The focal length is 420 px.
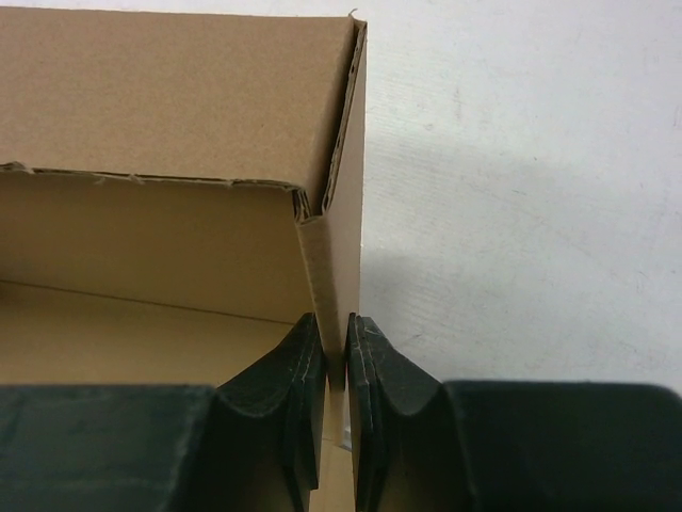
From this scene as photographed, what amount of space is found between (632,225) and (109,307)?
0.313 meters

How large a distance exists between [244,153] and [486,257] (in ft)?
0.606

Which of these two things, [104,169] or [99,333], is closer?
[104,169]

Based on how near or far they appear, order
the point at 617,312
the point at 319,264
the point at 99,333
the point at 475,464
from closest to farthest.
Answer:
the point at 475,464
the point at 319,264
the point at 617,312
the point at 99,333

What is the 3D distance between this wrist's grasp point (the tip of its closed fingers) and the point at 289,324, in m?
0.104

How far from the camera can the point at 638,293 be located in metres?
0.223

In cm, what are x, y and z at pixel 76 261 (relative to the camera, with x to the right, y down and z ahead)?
(-14.6, 0.4, 23.0)

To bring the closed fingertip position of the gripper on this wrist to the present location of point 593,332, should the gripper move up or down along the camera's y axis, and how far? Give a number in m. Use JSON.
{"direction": "down", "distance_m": 0.023}

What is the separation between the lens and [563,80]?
25.8 cm

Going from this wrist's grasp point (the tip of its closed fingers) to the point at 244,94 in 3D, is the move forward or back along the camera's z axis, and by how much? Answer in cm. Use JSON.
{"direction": "back", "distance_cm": 4.8}

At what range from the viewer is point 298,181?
87mm

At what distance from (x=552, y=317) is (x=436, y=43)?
0.626 ft

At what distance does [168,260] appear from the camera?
0.212 metres

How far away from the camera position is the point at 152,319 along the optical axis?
0.839 ft

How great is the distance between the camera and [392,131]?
271 mm

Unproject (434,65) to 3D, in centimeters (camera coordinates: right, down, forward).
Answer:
(6.3, -12.5, 27.7)

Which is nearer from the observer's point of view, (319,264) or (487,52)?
(319,264)

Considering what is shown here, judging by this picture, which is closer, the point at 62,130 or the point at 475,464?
the point at 475,464

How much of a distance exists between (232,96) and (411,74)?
8.20 inches

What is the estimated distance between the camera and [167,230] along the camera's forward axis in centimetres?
18.8

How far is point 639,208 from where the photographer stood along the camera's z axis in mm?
233

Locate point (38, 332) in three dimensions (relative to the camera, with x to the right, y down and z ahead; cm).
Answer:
(-18.9, 4.9, 26.1)

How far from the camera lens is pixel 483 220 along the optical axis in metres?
0.247

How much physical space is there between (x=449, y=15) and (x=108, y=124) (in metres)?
0.261

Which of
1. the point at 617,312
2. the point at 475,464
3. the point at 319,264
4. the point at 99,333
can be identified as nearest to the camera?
the point at 475,464

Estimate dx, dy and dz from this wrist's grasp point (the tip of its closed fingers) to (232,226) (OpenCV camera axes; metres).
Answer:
(-0.041, -0.030, 0.026)

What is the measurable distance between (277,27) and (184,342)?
0.631ft
